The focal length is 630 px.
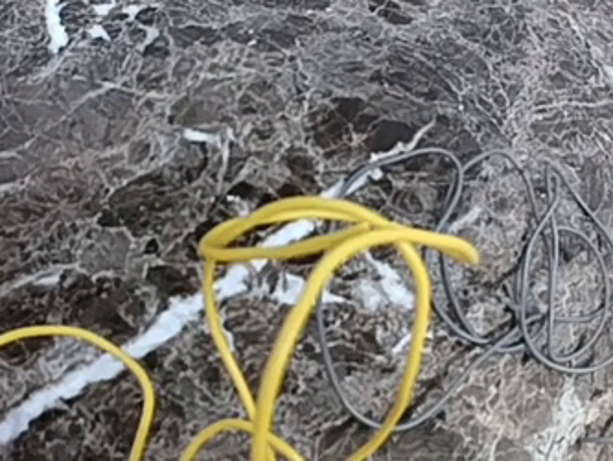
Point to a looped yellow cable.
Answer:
(317, 255)

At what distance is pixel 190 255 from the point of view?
0.17 meters

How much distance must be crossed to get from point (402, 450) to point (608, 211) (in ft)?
0.47

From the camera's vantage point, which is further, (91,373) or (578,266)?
(578,266)

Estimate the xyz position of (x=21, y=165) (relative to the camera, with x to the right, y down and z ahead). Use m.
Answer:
(-0.077, -0.017, 0.159)

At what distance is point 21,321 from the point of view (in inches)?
5.61

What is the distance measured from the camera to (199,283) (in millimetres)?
165

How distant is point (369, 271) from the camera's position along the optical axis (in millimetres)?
187

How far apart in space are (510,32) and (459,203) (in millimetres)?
110

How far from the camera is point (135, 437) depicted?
5.58 inches

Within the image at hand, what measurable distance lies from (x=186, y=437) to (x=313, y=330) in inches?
1.80

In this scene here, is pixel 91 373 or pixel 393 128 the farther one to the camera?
pixel 393 128

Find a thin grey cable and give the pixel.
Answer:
(551, 275)

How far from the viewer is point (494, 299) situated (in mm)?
200

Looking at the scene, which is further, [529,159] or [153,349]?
[529,159]

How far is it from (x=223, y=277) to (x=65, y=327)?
0.04 m

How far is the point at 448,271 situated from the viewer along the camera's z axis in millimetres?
196

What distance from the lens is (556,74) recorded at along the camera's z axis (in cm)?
27.2

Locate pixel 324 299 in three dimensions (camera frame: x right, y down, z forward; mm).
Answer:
(5, 19, 177)
